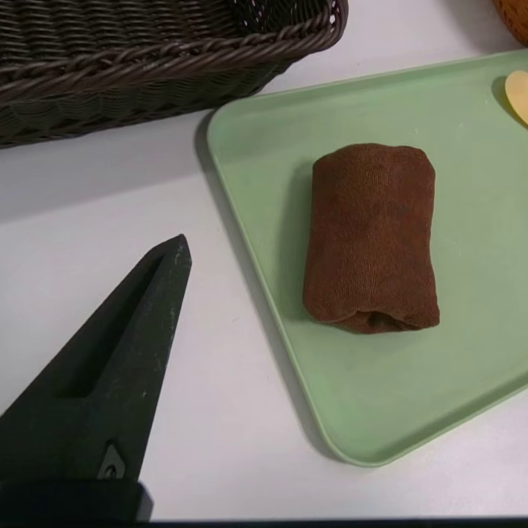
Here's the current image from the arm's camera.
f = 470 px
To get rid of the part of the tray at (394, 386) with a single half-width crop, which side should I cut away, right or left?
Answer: right
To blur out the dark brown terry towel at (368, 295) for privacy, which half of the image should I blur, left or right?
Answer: right
